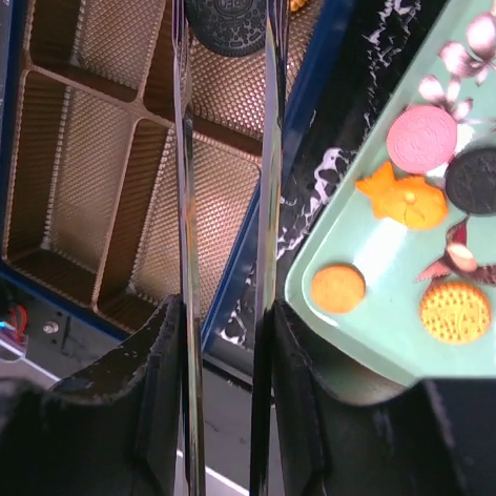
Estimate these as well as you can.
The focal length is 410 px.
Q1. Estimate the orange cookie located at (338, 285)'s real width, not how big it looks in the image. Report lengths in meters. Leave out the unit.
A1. 0.042

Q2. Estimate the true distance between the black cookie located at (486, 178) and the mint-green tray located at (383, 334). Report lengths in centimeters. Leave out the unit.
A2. 14.4

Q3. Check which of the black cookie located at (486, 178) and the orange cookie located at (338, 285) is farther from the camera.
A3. orange cookie

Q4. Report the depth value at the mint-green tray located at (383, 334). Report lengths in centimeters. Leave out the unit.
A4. 33.8

